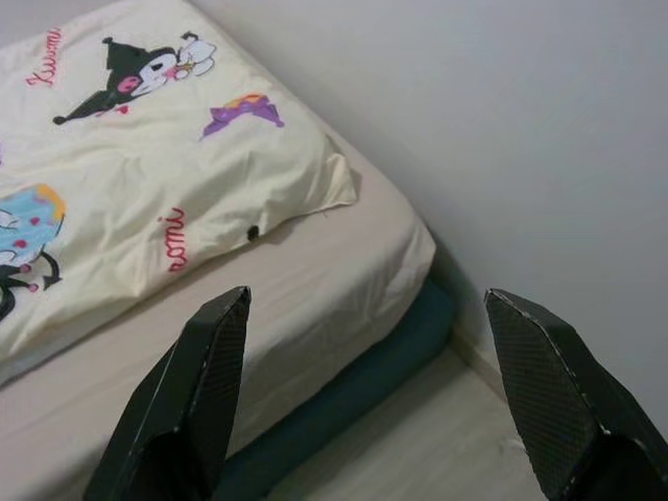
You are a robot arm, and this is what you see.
* **the spot at x=287, y=224–the spot at x=127, y=319 distance (inches):** 8.7
* **the spot at x=557, y=108 distance from the spot at x=502, y=26 (inches):** 3.6
* **camera-to-spot at x=287, y=224 distance (inches):** 22.2
* **depth reading for the spot at x=528, y=338 (inches):** 3.6
* **the spot at x=24, y=216 depth (from camera) (inches):** 20.5
* **depth reading for the spot at x=237, y=61 (inches):** 26.8
* **depth at the spot at x=127, y=319 (inches):** 19.4
